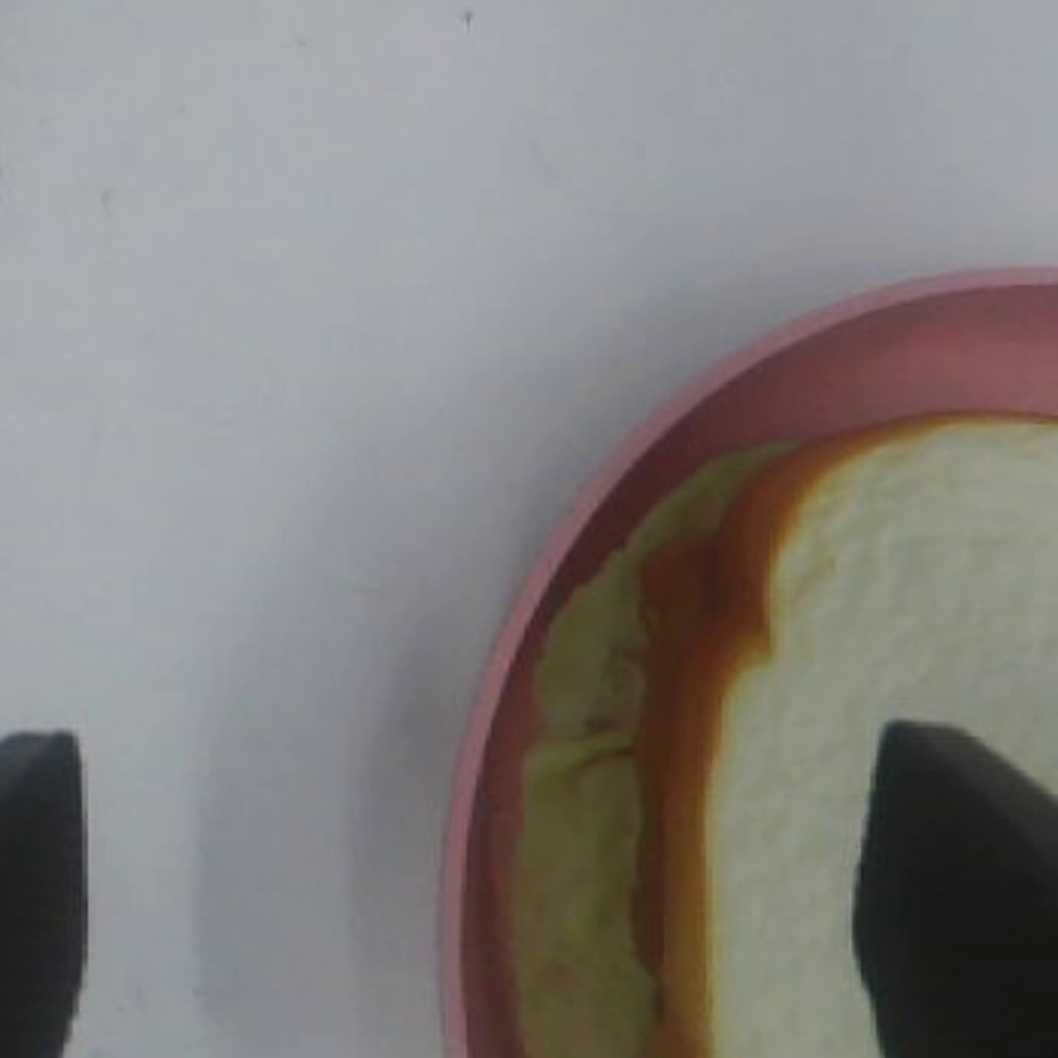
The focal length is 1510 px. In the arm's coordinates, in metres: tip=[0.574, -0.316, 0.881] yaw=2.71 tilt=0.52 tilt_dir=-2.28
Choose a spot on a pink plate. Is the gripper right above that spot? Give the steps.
Pink plate: pixel (965, 319)
Where the gripper would land: (333, 742)
Offset right in the picture ≈ 0.105 m
Offset up in the picture ≈ 0.071 m
Picture right, in the arm's axes = (cos(yaw), sin(yaw)) = (cos(2.71), sin(2.71)) = (-0.908, 0.418)
Picture up, in the arm's axes = (-sin(yaw), cos(yaw)) = (-0.418, -0.908)
Move = offset right * picture right + offset up * picture up = 0.105 * (-0.908, 0.418) + 0.071 * (-0.418, -0.908) = (-0.125, -0.021) m
Goal = tip + move = (0.574, -0.316) + (-0.125, -0.021) = (0.449, -0.337) m
Distance to move = sqrt((-0.125)^2 + (-0.021)^2) = 0.127 m
Lined up (within 0.02 m)? 0.127 >= 0.02, so no
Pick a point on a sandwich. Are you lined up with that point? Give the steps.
Sandwich: pixel (1020, 686)
Where the gripper would land: (333, 742)
Offset right in the picture ≈ 0.093 m
Offset up in the picture ≈ 0.010 m
Picture right, in the arm's axes = (cos(yaw), sin(yaw)) = (cos(2.71), sin(2.71)) = (-0.908, 0.418)
Picture up, in the arm's axes = (-sin(yaw), cos(yaw)) = (-0.418, -0.908)
Move = offset right * picture right + offset up * picture up = 0.093 * (-0.908, 0.418) + 0.010 * (-0.418, -0.908) = (-0.089, 0.030) m
Goal = tip + move = (0.574, -0.316) + (-0.089, 0.030) = (0.485, -0.286) m
Distance to move = sqrt((-0.089)^2 + 0.030^2) = 0.094 m
Lined up (within 0.02 m)? 0.094 >= 0.02, so no
